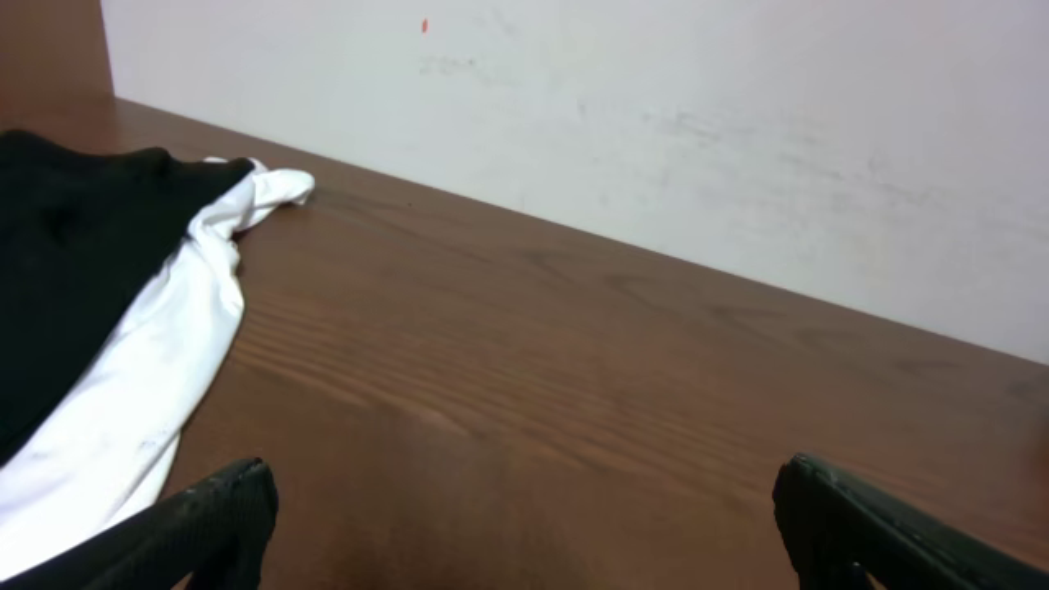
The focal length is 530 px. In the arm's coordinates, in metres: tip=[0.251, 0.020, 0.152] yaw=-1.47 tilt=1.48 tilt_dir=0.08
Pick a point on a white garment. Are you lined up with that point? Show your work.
White garment: pixel (86, 474)
Spot straight below the gripper: below the picture
Error right in the picture ≈ -0.161 m
Error up in the picture ≈ 0.096 m
Picture right, in the arm's axes = (cos(yaw), sin(yaw)) = (cos(-1.47), sin(-1.47)) = (0.101, -0.995)
Picture up, in the arm's axes = (-sin(yaw), cos(yaw)) = (0.995, 0.101)
Move = error right × picture right + error up × picture up = -0.161 × (0.101, -0.995) + 0.096 × (0.995, 0.101) = (0.079, 0.170) m
Target = tip + move = (0.251, 0.020) + (0.079, 0.170) = (0.330, 0.190) m
Length of the move = √(0.079² + 0.170²) = 0.187 m
Lined up (within 0.02 m)? 0.187 ≥ 0.02, so no
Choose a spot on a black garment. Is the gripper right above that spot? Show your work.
Black garment: pixel (95, 210)
Spot straight below the gripper: below the picture
Error right in the picture ≈ -0.286 m
Error up in the picture ≈ 0.293 m
Picture right, in the arm's axes = (cos(yaw), sin(yaw)) = (cos(-1.47), sin(-1.47)) = (0.101, -0.995)
Picture up, in the arm's axes = (-sin(yaw), cos(yaw)) = (0.995, 0.101)
Move = error right × picture right + error up × picture up = -0.286 × (0.101, -0.995) + 0.293 × (0.995, 0.101) = (0.263, 0.314) m
Target = tip + move = (0.251, 0.020) + (0.263, 0.314) = (0.514, 0.334) m
Length of the move = √(0.263² + 0.314²) = 0.410 m
Lined up (within 0.02 m)? 0.410 ≥ 0.02, so no
